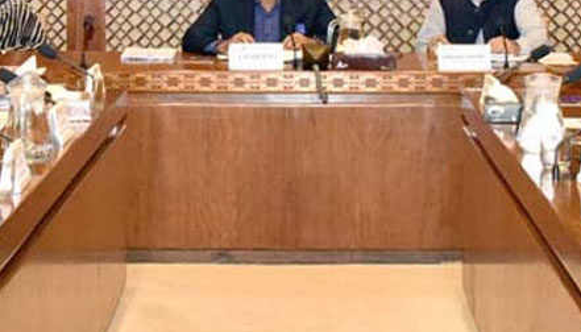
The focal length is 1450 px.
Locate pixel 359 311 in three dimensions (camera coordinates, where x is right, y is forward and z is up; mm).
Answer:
(219, 4680, -467)

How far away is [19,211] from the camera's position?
2.85 m

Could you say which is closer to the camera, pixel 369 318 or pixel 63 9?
pixel 369 318

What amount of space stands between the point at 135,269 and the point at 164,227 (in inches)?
7.1

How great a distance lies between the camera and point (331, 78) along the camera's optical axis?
199 inches

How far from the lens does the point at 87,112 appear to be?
4.06m

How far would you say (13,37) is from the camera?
6.27m

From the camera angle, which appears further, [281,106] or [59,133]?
[281,106]

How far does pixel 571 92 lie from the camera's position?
185 inches

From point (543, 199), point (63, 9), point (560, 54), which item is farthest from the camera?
point (63, 9)

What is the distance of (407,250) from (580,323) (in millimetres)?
2516

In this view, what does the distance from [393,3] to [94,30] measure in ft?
5.17

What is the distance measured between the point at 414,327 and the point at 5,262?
2.03 m

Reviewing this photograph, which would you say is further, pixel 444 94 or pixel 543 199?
pixel 444 94

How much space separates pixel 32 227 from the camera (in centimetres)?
303

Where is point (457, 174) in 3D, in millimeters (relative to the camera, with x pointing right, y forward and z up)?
(577, 5044, -29)

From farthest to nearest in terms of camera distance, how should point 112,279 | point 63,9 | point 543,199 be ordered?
point 63,9 → point 112,279 → point 543,199

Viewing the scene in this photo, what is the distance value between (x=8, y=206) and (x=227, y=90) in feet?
7.42

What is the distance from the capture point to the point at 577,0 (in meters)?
7.60

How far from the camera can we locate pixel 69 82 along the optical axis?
4.91m

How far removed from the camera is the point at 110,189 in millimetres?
4357

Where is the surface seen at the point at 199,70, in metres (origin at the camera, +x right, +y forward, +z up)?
(-0.32, 5.12, 0.34)

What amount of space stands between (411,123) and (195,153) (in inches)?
29.9
